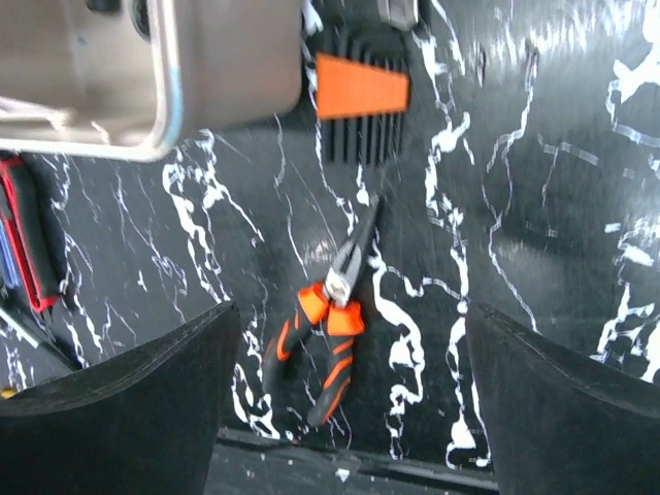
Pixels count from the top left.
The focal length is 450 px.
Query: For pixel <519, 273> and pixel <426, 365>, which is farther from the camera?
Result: Pixel <426, 365> is further away.
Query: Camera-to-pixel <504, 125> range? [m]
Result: Roughly 0.205 m.
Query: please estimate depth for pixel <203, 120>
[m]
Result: It's about 0.175 m away.
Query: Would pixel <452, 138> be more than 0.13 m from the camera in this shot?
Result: yes
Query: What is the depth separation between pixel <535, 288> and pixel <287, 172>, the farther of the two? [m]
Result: It's 0.053 m deeper.
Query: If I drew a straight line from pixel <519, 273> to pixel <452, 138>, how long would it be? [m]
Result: About 0.076 m.
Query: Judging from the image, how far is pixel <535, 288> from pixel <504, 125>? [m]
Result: That's roughly 0.082 m.
